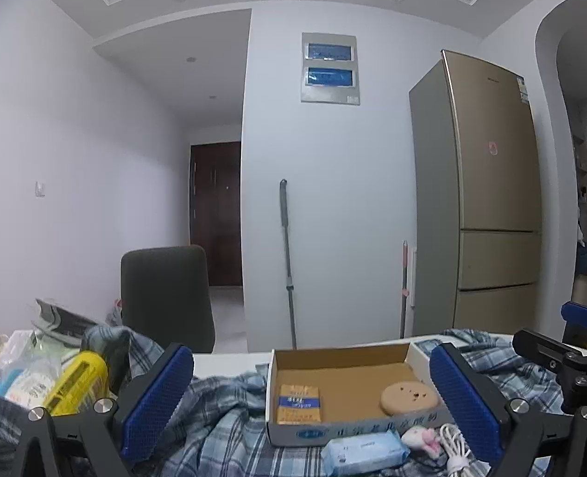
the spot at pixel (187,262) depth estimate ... 1.03 m.
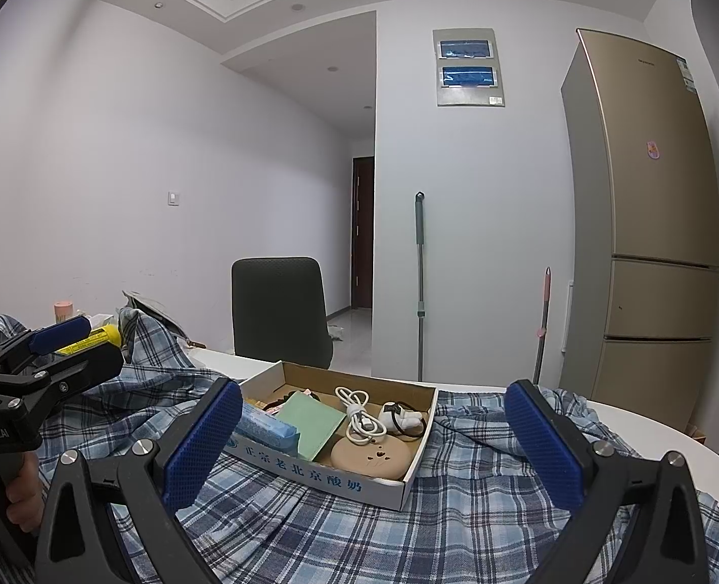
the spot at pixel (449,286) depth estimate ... 1.39 m.
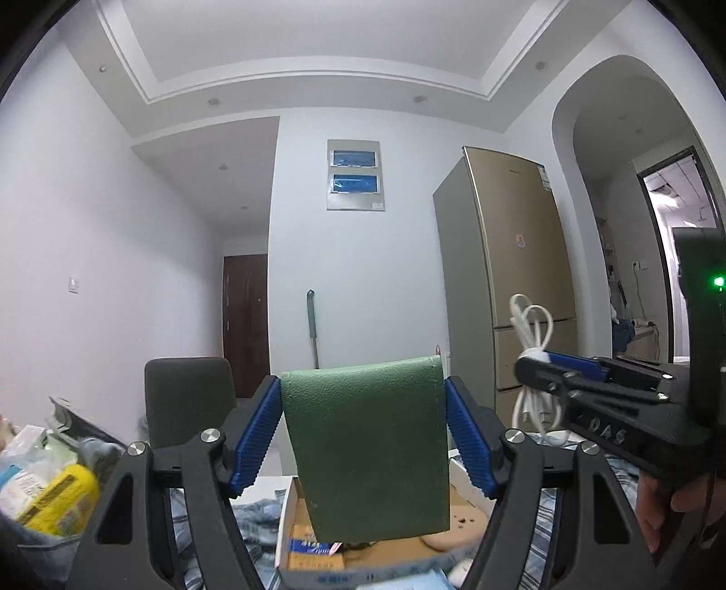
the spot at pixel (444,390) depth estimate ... 0.11 m.
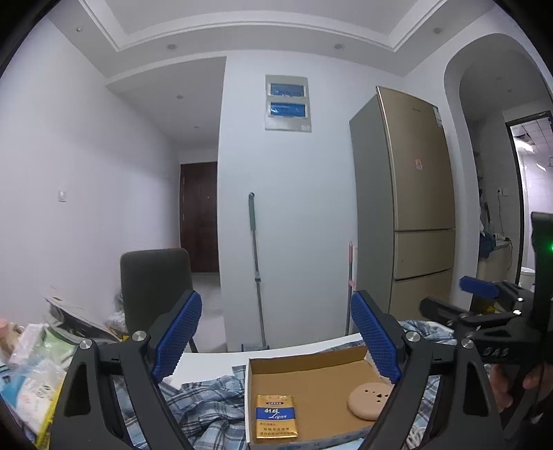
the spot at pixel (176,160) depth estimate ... 3.59 m.
